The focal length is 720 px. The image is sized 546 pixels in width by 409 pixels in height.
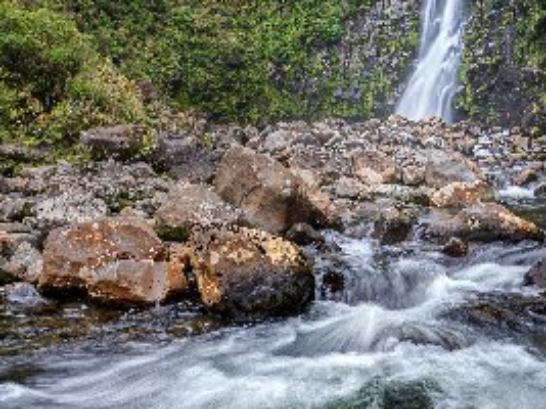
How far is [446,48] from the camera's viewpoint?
28.8m

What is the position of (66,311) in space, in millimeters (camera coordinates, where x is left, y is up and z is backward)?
(2026, -1053, -7046)

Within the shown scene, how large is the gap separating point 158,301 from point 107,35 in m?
20.7

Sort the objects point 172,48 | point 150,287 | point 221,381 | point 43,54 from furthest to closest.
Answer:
point 172,48
point 43,54
point 150,287
point 221,381

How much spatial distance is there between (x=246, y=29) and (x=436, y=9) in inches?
323

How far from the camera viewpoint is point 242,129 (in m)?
26.0

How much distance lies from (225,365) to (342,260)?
10.4ft

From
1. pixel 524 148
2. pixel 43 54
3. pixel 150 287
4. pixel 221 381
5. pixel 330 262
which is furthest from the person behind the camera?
pixel 524 148

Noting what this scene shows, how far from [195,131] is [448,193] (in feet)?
36.3

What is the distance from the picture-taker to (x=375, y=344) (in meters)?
6.55

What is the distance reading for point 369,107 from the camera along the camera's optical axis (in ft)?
100

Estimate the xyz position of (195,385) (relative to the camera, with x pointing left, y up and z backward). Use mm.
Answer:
(617, -1437, -5688)

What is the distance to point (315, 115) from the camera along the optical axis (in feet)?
101

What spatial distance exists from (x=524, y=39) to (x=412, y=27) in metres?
7.16

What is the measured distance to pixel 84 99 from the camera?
17.4 m

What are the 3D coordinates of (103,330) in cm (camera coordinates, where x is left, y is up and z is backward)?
(157, -116, -663)

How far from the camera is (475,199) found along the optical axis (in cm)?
1358

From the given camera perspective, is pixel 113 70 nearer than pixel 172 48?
Yes

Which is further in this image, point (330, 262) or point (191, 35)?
point (191, 35)

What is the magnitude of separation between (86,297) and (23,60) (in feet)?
36.2

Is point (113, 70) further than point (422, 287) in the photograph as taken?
Yes

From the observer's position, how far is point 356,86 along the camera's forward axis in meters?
31.0

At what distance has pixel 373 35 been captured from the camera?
3130 centimetres
